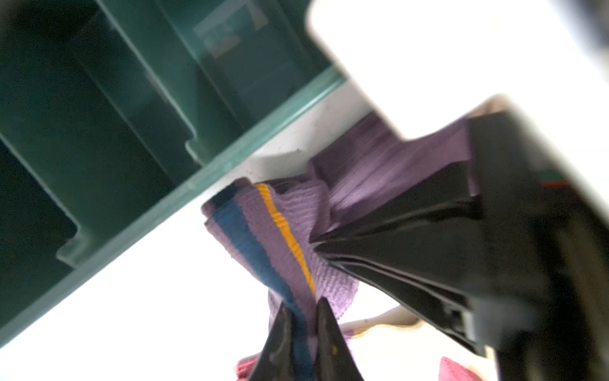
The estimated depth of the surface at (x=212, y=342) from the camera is 177 mm.
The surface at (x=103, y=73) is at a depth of 132 mm.
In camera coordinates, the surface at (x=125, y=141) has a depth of 128 mm.
